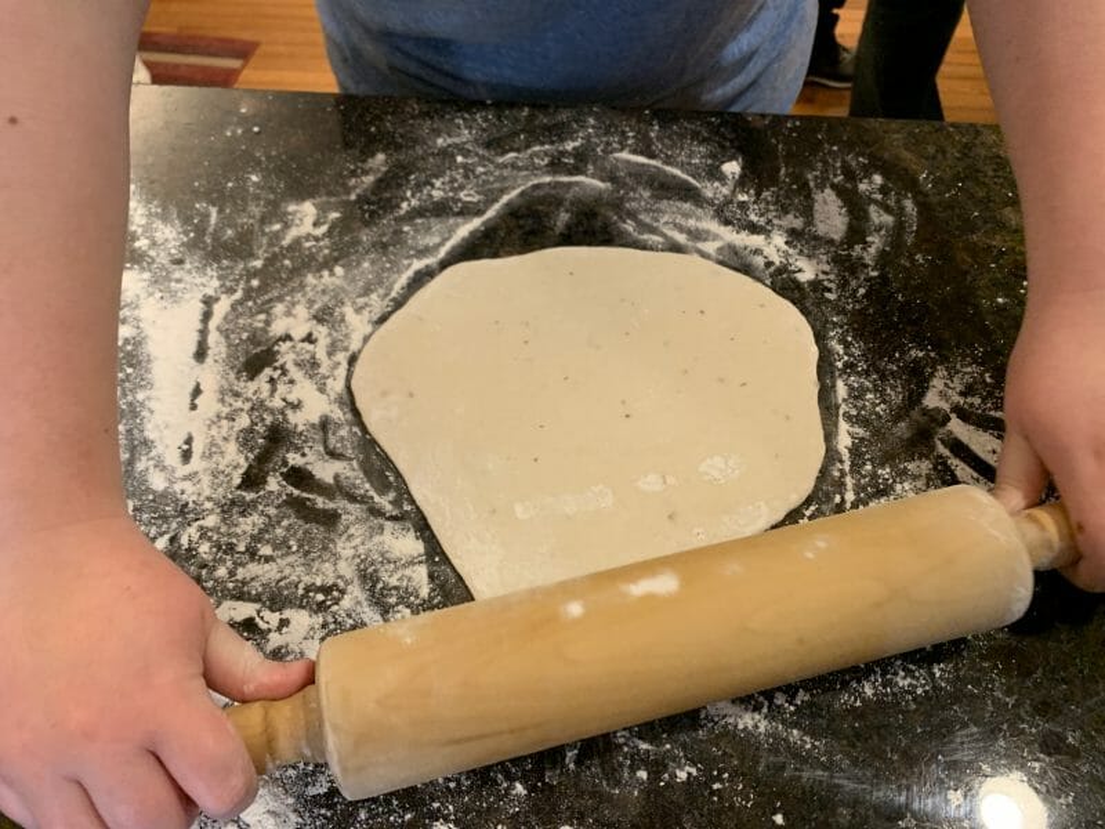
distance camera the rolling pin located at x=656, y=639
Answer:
Approximately 500 mm.
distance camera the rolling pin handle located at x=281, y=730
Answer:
Approximately 482 mm.
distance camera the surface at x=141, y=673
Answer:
Approximately 459 mm.
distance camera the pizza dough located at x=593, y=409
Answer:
Approximately 604 mm.
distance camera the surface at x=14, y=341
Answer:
Approximately 485 mm.
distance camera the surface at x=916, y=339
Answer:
Approximately 640 mm.
